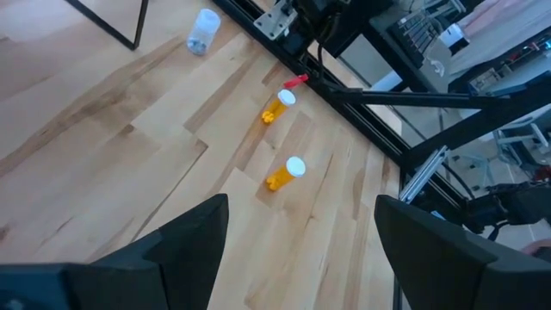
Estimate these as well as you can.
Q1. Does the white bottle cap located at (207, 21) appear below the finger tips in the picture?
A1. No.

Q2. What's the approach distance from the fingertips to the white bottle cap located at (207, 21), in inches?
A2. 13.5 in more.

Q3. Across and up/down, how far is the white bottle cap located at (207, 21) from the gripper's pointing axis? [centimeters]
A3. The gripper should go 11.2 cm left and 10.2 cm up.

